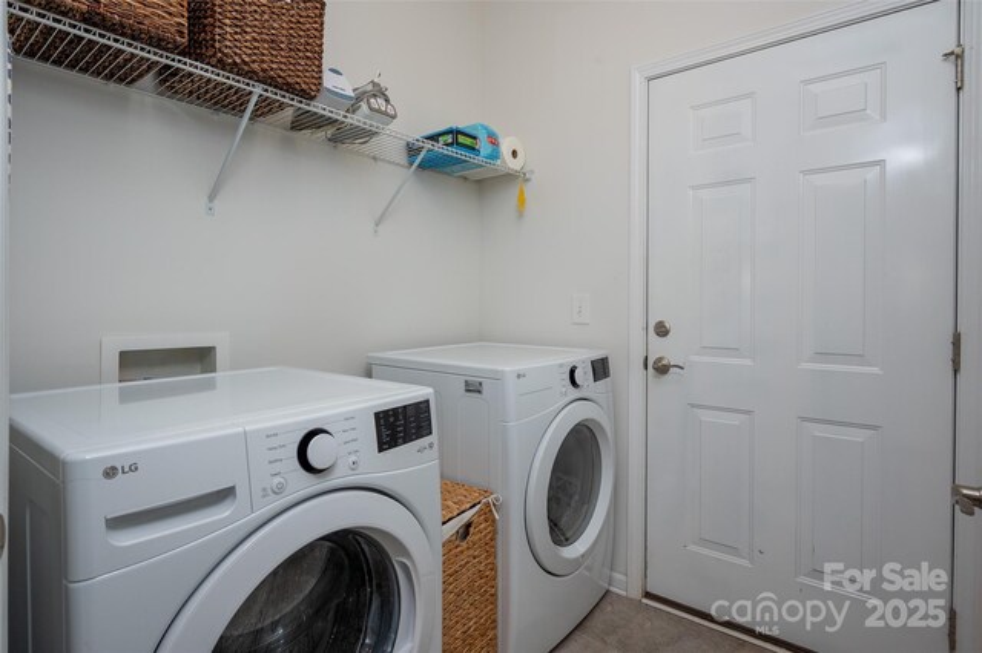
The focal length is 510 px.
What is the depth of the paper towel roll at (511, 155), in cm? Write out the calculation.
Endpoints: (512, 136), (512, 170)
Physical size ~ 14.3 cm
Apparent size = 170 - 136 = 34 px
Depth = focal length * physical size / apparent size = 510 * 14.3 / 34 = 214.5 cm
